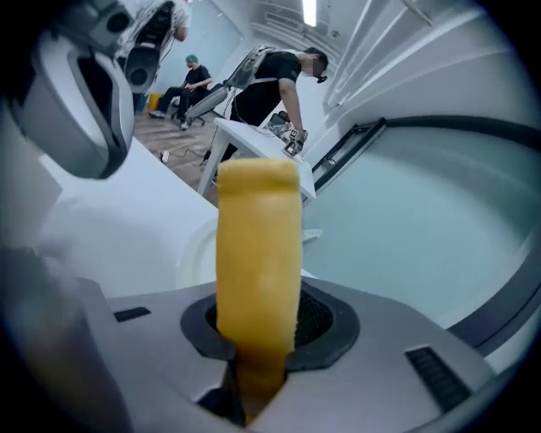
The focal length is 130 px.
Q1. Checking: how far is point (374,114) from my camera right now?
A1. 1071 millimetres

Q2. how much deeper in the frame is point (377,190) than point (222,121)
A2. 202 millimetres

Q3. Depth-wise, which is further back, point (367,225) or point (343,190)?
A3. Point (343,190)

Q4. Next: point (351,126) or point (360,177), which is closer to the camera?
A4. Point (360,177)

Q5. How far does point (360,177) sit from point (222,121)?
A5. 1128 millimetres

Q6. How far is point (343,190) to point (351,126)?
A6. 1688 millimetres

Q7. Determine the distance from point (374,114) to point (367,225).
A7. 1536 millimetres

